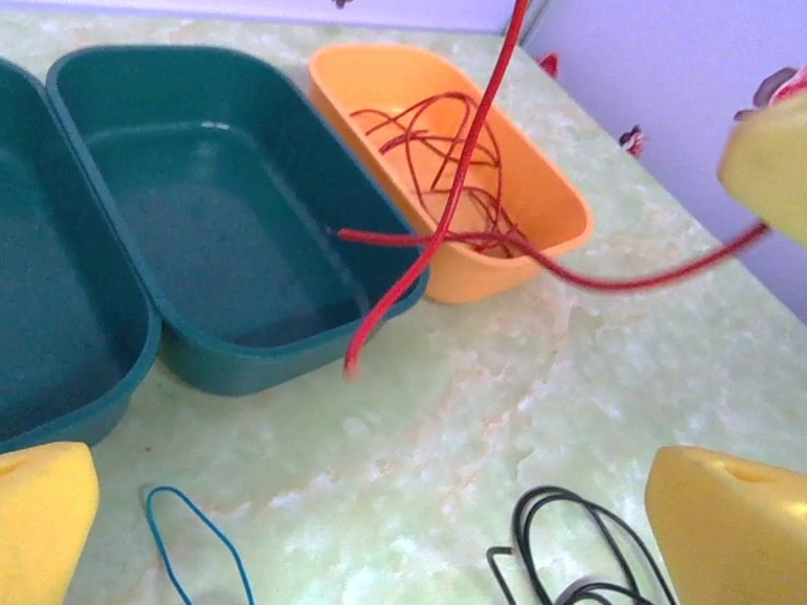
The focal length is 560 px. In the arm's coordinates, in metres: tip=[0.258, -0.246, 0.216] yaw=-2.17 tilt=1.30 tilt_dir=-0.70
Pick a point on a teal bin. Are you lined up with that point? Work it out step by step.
Teal bin: at (224, 180)
Where the gripper would land, going straight down: below the image
Gap right in the image ≈ -0.048 m
Gap up in the image ≈ 0.278 m
Image right, in the arm's axes = (cos(yaw), sin(yaw)) = (cos(-2.17), sin(-2.17)) = (-0.564, -0.826)
Image up, in the arm's axes = (-sin(yaw), cos(yaw)) = (0.826, -0.564)
Move = gap right × image right + gap up × image up = -0.048 × (-0.564, -0.826) + 0.278 × (0.826, -0.564) = (0.257, -0.117) m
Goal = tip + move = (0.258, -0.246) + (0.257, -0.117) = (0.515, -0.363) m
Length of the move = √(0.257² + (-0.117)²) = 0.282 m
Lined up (within 0.02 m)? 0.282 ≥ 0.02, so no
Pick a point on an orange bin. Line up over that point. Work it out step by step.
Orange bin: at (356, 77)
Where the gripper would land, going straight down: below the image
Gap right in the image ≈ 0.034 m
Gap up in the image ≈ 0.417 m
Image right, in the arm's axes = (cos(yaw), sin(yaw)) = (cos(-2.17), sin(-2.17)) = (-0.564, -0.826)
Image up, in the arm's axes = (-sin(yaw), cos(yaw)) = (0.826, -0.564)
Move = gap right × image right + gap up × image up = 0.034 × (-0.564, -0.826) + 0.417 × (0.826, -0.564) = (0.325, -0.263) m
Goal = tip + move = (0.258, -0.246) + (0.325, -0.263) = (0.583, -0.509) m
Length of the move = √(0.325² + (-0.263)²) = 0.418 m
Lined up already (within 0.02 m)? 0.418 ≥ 0.02, so no
